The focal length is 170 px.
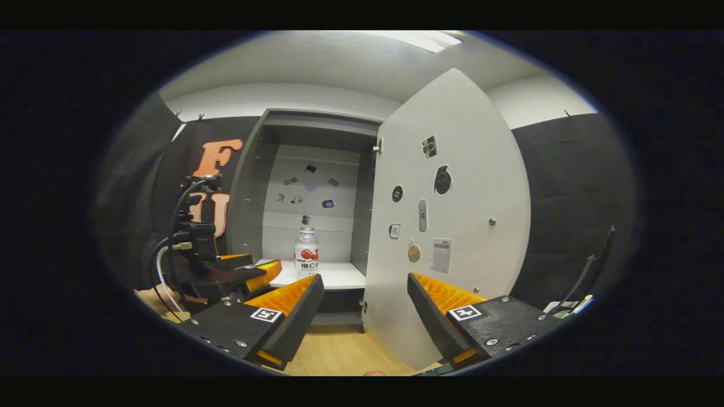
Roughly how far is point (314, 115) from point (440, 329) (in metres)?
0.619

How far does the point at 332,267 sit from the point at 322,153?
22.02 inches

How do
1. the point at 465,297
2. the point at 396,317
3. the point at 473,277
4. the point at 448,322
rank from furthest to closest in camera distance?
the point at 396,317 → the point at 473,277 → the point at 465,297 → the point at 448,322

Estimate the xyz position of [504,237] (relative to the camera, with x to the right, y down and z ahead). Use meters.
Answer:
(0.145, 0.023, 0.125)

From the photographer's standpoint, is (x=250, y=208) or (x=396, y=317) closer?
(x=396, y=317)

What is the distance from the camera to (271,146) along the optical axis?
0.543m

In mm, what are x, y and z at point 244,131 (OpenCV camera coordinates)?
(-680, -556, 656)

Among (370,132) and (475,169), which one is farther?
(370,132)

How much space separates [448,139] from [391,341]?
0.484 metres

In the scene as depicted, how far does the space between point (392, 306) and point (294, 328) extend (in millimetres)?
313

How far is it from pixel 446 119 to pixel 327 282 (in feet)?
1.771

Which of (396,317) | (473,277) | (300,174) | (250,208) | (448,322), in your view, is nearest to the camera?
(448,322)

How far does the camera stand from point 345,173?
2.450 ft

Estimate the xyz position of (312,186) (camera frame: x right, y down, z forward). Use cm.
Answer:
(-21.3, -14.7, 70.1)

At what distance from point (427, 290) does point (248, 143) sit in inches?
19.78

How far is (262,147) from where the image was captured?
17.33 inches

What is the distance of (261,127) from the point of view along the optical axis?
36.1 centimetres

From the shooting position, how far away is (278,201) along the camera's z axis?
65.0cm

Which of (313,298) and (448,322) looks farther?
(313,298)

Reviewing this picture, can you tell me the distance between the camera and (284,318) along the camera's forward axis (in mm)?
72

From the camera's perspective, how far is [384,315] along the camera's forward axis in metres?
0.344

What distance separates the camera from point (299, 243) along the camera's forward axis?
0.424 metres

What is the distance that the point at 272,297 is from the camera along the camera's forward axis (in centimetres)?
9.6
